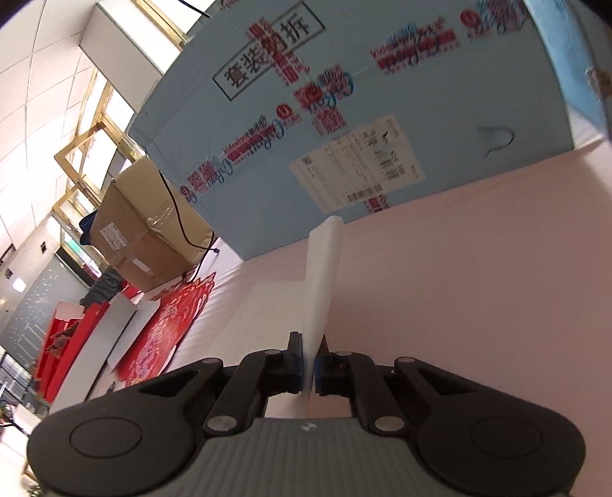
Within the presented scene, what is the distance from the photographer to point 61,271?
4.968 m

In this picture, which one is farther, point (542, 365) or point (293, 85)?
point (293, 85)

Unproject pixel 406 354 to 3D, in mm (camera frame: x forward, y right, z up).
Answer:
(167, 63, -52)

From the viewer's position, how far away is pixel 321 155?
0.911ft

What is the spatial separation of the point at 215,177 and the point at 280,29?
204mm

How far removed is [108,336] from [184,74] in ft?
2.273

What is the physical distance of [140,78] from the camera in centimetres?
145.7

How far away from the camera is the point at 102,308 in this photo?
64.1 cm

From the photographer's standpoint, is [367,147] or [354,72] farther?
[367,147]

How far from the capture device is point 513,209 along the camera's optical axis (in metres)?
0.181

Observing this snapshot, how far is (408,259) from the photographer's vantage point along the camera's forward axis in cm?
22.6

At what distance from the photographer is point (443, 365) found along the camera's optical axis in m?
0.146

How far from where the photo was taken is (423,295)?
7.54 inches

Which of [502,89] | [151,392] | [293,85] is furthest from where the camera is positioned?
[293,85]

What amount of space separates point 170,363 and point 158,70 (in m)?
2.002

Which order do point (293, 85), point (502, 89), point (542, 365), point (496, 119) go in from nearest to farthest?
point (542, 365) → point (502, 89) → point (496, 119) → point (293, 85)

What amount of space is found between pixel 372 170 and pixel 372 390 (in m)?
0.246

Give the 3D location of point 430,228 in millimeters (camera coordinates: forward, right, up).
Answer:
(233, 108, 38)

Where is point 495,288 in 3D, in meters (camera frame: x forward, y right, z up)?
(0.154, 0.121, -0.011)

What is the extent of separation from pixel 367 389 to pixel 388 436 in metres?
0.019

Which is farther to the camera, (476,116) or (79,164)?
(79,164)

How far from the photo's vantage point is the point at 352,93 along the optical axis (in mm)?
219

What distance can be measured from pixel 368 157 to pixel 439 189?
78 millimetres
